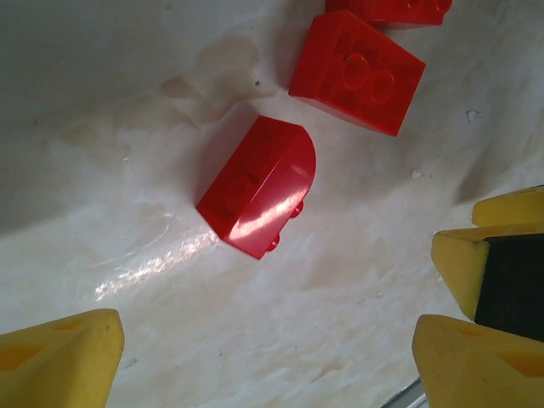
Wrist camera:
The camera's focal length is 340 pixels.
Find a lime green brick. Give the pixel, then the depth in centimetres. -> Lime green brick not visible
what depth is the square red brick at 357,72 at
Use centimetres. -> Approximately 12.7 cm
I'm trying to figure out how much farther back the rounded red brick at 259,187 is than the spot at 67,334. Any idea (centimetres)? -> Approximately 3.8 cm
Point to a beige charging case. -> Not in this picture
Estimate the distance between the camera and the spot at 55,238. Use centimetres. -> Approximately 11.8 cm
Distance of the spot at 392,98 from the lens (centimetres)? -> Approximately 13.8 cm
